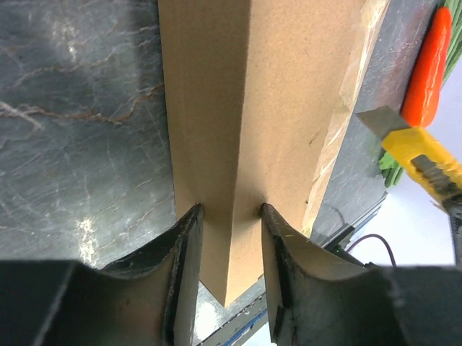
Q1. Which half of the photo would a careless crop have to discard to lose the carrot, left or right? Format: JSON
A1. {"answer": "right"}

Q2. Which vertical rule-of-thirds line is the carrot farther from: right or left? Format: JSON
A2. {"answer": "left"}

